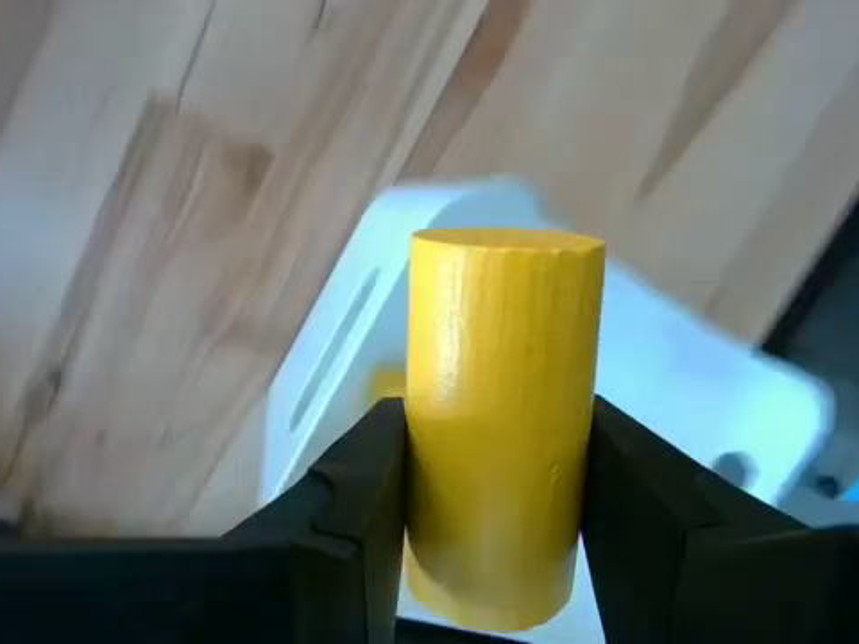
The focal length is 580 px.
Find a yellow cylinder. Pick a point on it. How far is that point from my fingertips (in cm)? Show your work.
Where the fingertips would meet: pixel (490, 428), depth ≈ 11.0 cm
Yellow cylinder: pixel (507, 285), depth ≈ 7.8 cm
Ahead = object depth − fingertip depth = 7.8 − 11.0 = -3.2 cm
Right of the fingertips ≈ -0.1 cm
Down from the fingertips ≈ -2.5 cm
Total distance = √(ahead² + right² + down²) = √((-3.2)² + (-0.1)² + (-2.5)²) = 4.1 cm
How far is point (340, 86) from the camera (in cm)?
21.0
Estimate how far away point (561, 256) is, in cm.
7.9
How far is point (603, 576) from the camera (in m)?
0.085
